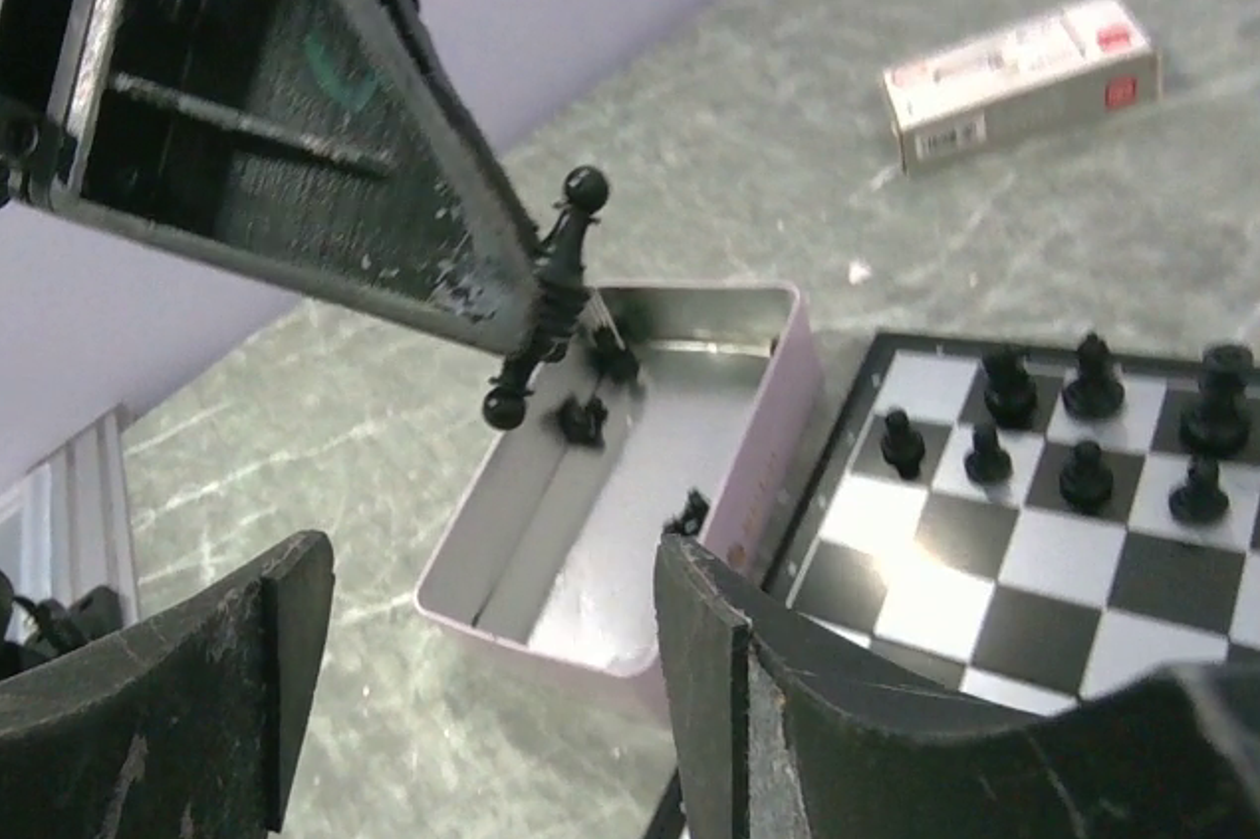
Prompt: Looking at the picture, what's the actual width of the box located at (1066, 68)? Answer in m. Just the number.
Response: 0.055

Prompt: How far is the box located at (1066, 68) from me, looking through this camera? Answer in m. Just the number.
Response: 0.404

